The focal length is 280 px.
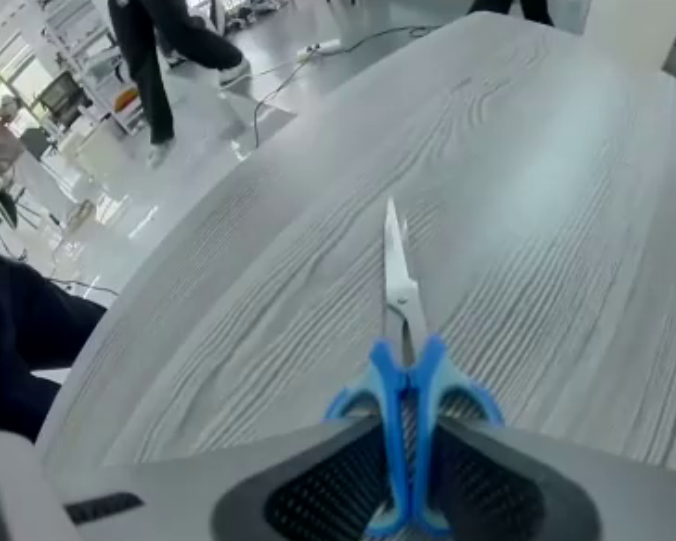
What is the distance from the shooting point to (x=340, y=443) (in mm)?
81

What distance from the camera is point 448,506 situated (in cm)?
7.9

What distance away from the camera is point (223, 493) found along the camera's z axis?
0.057 meters

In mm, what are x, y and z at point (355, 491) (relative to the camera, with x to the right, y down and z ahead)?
(2, 76, 82)

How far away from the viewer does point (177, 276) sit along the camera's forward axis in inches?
7.23

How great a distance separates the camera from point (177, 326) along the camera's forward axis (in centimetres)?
16.6

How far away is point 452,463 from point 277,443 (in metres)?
0.059

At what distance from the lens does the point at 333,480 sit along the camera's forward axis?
0.074m

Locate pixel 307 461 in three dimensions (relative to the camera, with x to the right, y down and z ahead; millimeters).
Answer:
(-11, 53, 71)

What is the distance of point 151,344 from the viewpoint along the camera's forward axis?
0.553ft

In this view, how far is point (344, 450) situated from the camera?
7.9cm

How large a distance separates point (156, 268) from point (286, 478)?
18.5cm

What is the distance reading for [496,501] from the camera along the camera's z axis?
0.056 m

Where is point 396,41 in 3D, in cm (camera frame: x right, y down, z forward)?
(23.9, -119.3, 121.7)
